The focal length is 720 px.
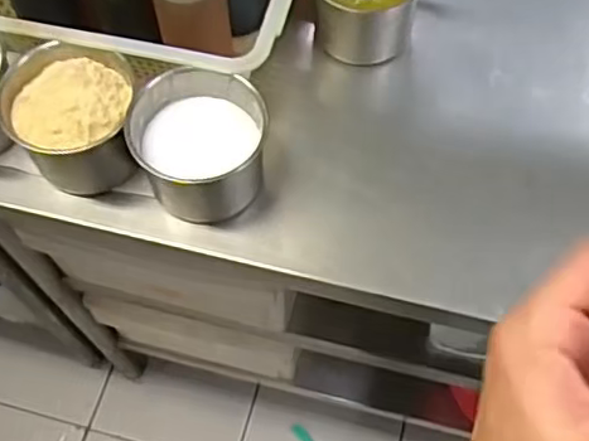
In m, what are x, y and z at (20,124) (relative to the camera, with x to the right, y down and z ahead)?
(-0.242, -0.085, 0.647)

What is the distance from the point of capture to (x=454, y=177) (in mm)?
695

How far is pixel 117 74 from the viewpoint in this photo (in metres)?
0.686

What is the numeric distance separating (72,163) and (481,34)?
0.455 meters

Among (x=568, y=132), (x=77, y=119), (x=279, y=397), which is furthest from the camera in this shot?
(x=279, y=397)

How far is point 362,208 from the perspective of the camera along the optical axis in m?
0.693

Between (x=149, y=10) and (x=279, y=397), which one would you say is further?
(x=279, y=397)

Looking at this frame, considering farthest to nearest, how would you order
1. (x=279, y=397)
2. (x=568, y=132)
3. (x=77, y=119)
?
(x=279, y=397) > (x=568, y=132) > (x=77, y=119)

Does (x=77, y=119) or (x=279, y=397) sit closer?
(x=77, y=119)

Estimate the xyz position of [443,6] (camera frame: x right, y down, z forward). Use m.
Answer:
(0.169, -0.240, 0.816)

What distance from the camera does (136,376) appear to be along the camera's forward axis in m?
1.424

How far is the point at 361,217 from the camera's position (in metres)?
0.693

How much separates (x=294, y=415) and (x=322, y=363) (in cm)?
12.0

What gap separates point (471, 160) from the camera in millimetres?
707

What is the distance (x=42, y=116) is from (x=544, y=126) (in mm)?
483

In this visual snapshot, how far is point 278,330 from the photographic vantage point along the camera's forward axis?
954mm

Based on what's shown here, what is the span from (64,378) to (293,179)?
958 mm

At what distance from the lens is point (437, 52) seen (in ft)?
2.552

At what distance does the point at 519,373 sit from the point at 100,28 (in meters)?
0.579

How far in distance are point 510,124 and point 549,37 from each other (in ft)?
0.448

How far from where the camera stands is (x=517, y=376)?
9.41 inches

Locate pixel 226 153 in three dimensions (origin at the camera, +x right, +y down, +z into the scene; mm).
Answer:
(-60, -59, 645)
